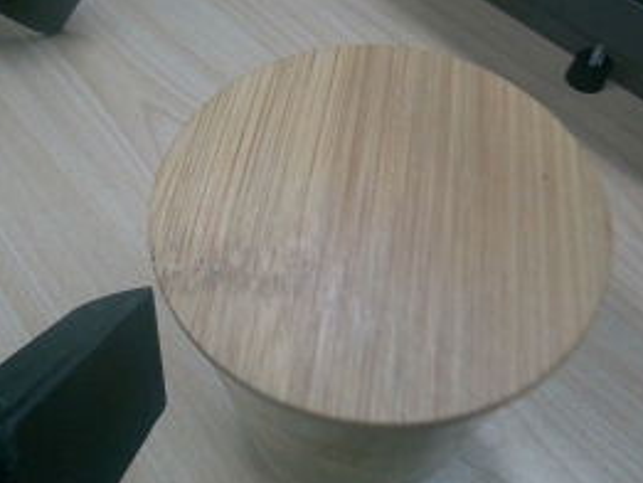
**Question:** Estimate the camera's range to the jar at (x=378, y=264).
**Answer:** 7.3 centimetres

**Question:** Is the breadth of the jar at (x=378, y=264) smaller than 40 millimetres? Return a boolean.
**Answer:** False

